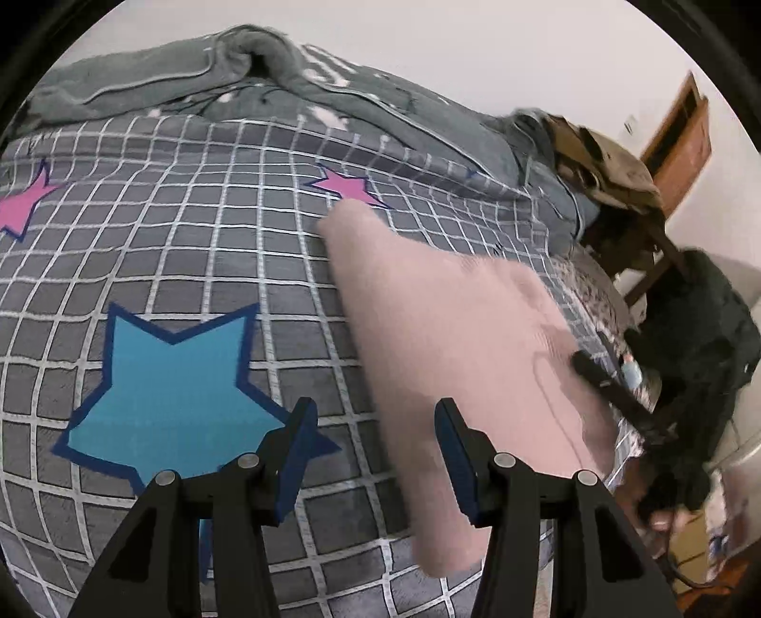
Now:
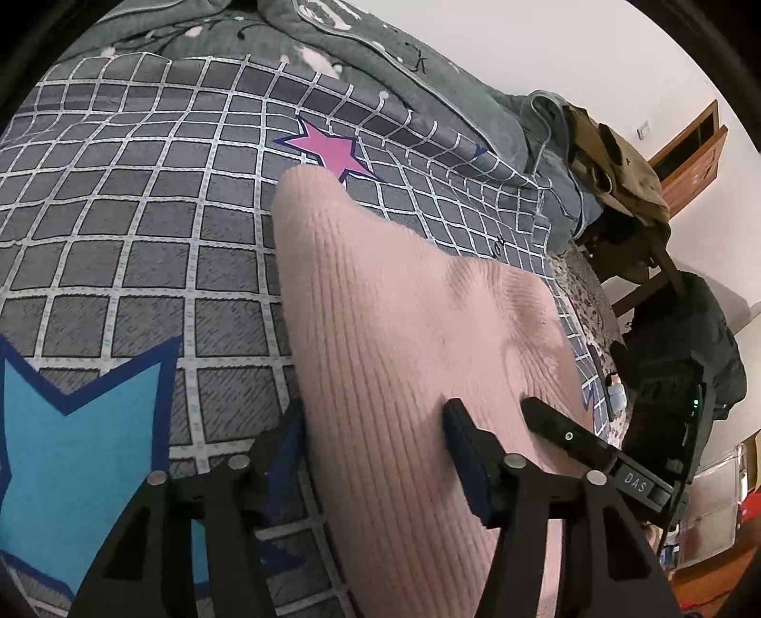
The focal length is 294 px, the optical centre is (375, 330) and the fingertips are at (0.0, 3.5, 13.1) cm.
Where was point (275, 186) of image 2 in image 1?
[313, 217]
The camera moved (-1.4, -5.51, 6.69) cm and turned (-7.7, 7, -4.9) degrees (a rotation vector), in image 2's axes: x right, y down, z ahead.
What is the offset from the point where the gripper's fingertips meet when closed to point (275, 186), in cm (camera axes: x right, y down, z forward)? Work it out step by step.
Same point in image 1: (313, 217)
Lens distortion: too large to triangulate
Depth ≈ 19.9 cm
Right of the camera ≈ -7.8 cm
Down from the camera ≈ -11.3 cm
Offset = (right, down, depth) − fingertips = (-7.8, -11.3, 19.9) − (0.0, 3.5, 13.1) = (-7.8, -14.8, 6.8) cm
Would the fingertips close on that exact spot? no
